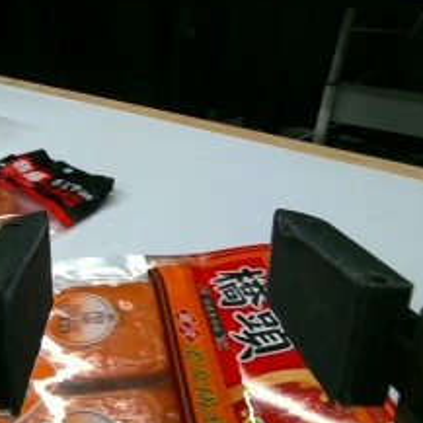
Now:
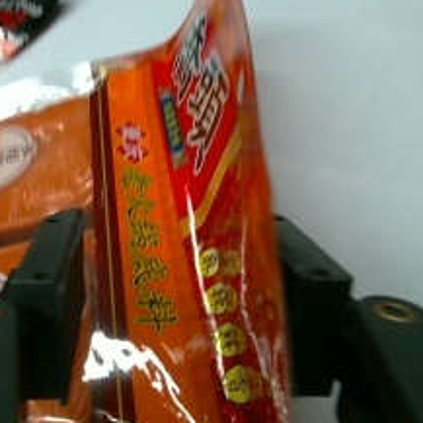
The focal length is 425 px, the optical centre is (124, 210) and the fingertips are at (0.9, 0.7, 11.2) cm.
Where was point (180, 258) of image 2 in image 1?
[232, 418]
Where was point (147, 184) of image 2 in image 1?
[202, 358]
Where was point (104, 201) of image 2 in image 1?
[176, 368]
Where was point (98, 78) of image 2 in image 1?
[156, 272]
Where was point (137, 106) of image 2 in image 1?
[186, 297]
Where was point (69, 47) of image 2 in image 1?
[116, 232]
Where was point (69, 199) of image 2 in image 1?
[148, 362]
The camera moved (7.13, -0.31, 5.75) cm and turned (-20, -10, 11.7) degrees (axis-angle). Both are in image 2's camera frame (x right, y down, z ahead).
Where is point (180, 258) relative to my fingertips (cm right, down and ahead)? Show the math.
Same point in image 1: (232, 418)
Lens distortion: small
Corrected for the turn = (232, 418) rotated by (20, 10, -11.7) degrees = (326, 231)
Disparity in x = 326 - 180 = 146 px
Pixels from centre = 326 - 124 = 202 px
Depth = (focal length * move right - pixels from centre * move ahead) / disparity = (425 * 7.13 - 202 * 5.75) / 146 = (3030.25 - 1161.5) / 146 = 1868.75 / 146 = 12.8 cm
Right of the camera = (x - centre x) * depth / focal length = (180 - 124) * 12.8 / 425 = 1.7 cm
Down from the camera = (y - centre y) * depth / focal length = (258 - 210) * 12.8 / 425 = 1.4 cm
From the fingertips = (right, down, depth) - fingertips = (1.7, 1.4, 12.8) - (0.9, 0.7, 11.2) = (0.8, 0.7, 1.6) cm
Would closing now pinch that exact spot? maybe
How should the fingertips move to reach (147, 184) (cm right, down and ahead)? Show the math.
Same point in image 1: (202, 358)
Lens distortion: small
Corrected for the turn = (202, 358) rotated by (20, 10, -11.7) degrees = (290, 182)
Disparity in x = 290 - 147 = 143 px
Pixels from centre = 290 - 124 = 166 px
Depth = (focal length * move right - pixels from centre * move ahead) / disparity = (425 * 7.13 - 166 * 5.75) / 143 = (3030.25 - 954.5) / 143 = 2075.75 / 143 = 14.5 cm
Right of the camera = (x - centre x) * depth / focal length = (147 - 124) * 14.5 / 425 = 0.8 cm
Down from the camera = (y - centre y) * depth / focal length = (184 - 210) * 14.5 / 425 = -0.9 cm
From the fingertips = (right, down, depth) - fingertips = (0.8, -0.9, 14.5) - (0.9, 0.7, 11.2) = (-0.1, -1.6, 3.3) cm
Would closing now pinch that exact spot? no
